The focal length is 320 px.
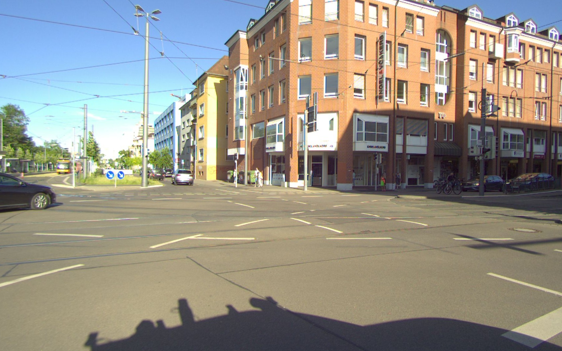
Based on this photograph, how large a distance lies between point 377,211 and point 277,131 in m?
20.4

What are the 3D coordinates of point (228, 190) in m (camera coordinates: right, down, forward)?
(-3.44, 0.97, 21.02)

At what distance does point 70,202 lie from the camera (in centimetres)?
1325

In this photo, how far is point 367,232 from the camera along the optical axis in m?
7.66

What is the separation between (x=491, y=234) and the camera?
7796 mm

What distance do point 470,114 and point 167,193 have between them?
105ft

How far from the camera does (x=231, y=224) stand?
8.57 metres

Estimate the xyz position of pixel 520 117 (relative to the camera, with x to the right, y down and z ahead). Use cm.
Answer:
(2783, -645, 3844)

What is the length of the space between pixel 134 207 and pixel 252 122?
26.7 metres

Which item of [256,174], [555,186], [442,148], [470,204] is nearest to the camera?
[470,204]

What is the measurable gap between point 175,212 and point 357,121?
21.0 meters

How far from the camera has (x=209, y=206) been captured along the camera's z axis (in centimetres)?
1243

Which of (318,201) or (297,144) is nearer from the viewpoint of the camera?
(318,201)

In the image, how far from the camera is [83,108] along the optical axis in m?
35.8

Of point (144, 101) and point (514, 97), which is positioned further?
point (514, 97)

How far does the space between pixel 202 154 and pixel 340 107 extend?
26.4 metres

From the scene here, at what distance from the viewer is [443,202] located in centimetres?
1450

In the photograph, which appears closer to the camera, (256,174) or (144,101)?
(144,101)

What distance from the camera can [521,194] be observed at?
1917cm

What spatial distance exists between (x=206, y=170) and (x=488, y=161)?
35.4 m

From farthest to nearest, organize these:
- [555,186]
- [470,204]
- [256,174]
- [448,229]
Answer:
1. [256,174]
2. [555,186]
3. [470,204]
4. [448,229]

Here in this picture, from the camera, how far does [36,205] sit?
471 inches

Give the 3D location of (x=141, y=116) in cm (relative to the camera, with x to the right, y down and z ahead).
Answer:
(-1174, -476, 2703)
